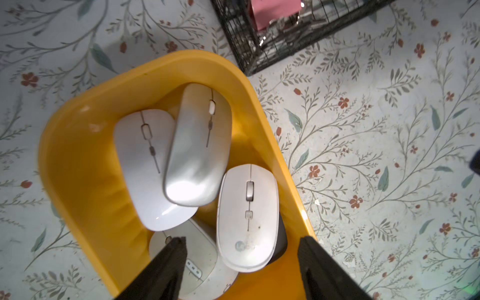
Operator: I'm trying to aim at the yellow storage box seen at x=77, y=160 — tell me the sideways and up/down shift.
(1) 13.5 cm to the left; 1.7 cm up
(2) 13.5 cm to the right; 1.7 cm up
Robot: 1
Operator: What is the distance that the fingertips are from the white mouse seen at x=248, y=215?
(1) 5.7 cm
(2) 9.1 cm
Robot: 1
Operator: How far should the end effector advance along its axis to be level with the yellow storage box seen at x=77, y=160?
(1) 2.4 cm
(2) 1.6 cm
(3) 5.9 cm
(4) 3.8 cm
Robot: 3
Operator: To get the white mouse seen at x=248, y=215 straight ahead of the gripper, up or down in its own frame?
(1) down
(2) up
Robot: 1
